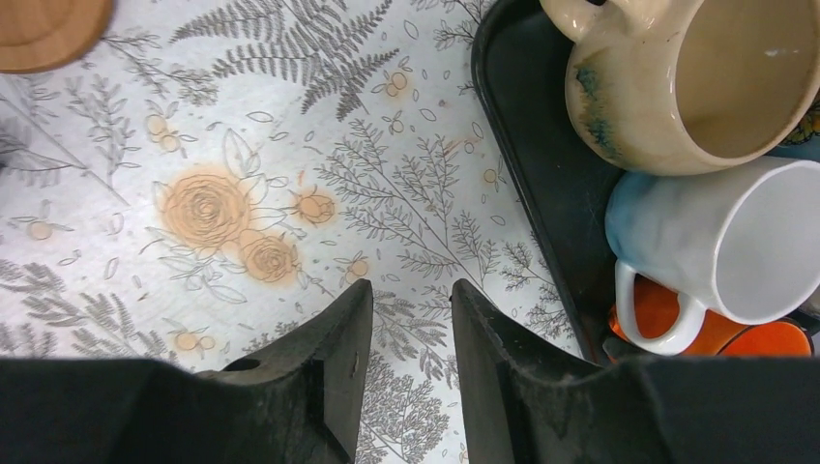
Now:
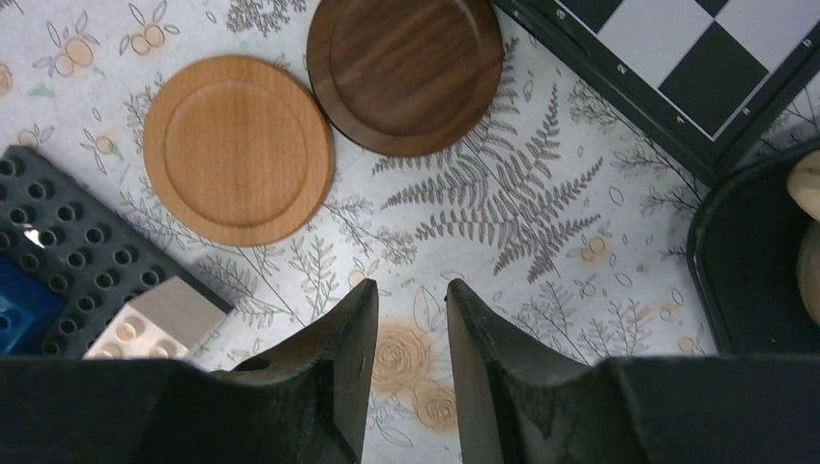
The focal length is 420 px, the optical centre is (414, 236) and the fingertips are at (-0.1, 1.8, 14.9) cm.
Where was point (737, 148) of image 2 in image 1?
out of view
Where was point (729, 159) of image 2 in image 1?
out of view
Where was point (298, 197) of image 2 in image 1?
[61, 23]
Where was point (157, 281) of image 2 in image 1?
out of view
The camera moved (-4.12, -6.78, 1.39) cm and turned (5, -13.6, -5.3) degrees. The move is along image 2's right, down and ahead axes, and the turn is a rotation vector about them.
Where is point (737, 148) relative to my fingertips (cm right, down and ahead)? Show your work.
Same point in image 1: out of view, so can't triangulate
Depth ~ 18.6 cm
Right of the camera ~ 14.5 cm
Down from the camera ~ -4.0 cm
From the fingertips = (right, down, depth) - fingertips = (14.5, -4.0, 18.6) - (-0.1, 1.8, 14.9) = (14.6, -5.8, 3.7) cm
If I closed now, would that point be between the fingertips? no
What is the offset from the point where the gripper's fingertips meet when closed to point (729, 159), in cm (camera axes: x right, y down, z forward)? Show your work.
Same point in image 1: out of view, so can't triangulate
Depth ~ 18.8 cm
Right of the camera ~ 14.3 cm
Down from the camera ~ -3.5 cm
From the fingertips = (right, down, depth) - fingertips = (14.3, -3.5, 18.8) - (-0.1, 1.8, 14.9) = (14.4, -5.3, 3.9) cm
If I closed now, would that point be between the fingertips? no
